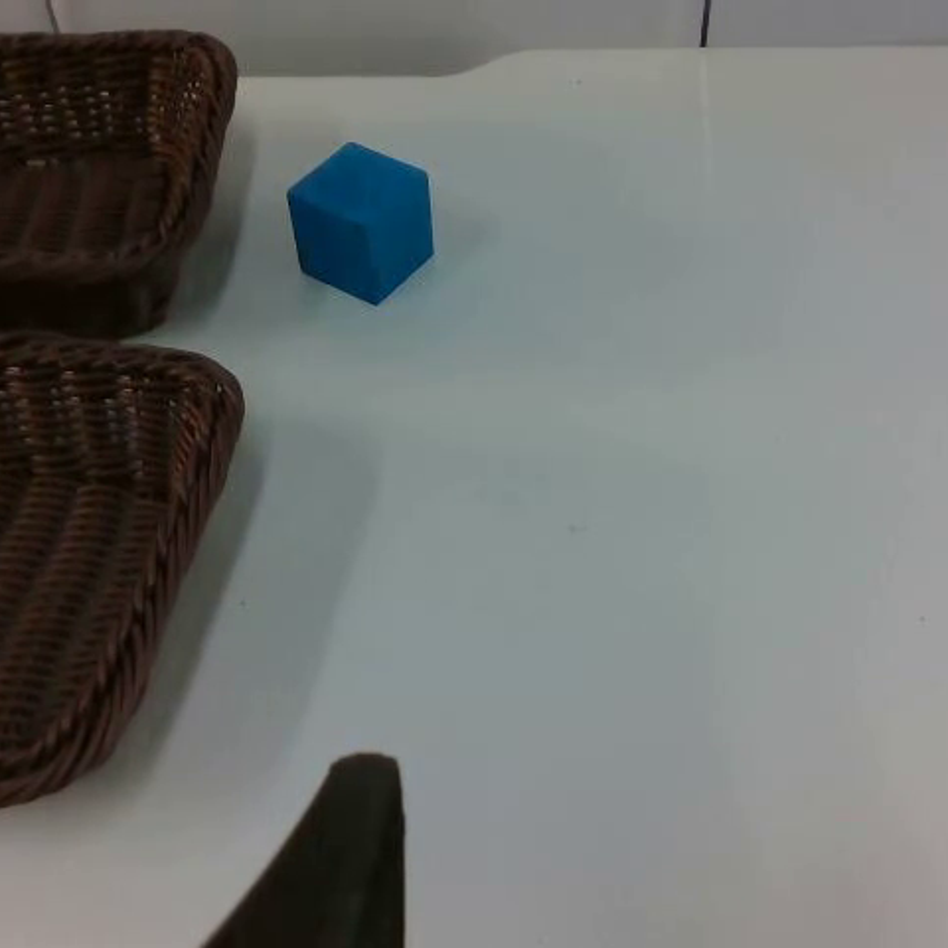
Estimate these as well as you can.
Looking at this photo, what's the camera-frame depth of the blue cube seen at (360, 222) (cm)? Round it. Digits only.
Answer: 55
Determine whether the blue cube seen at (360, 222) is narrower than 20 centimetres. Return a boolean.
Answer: True
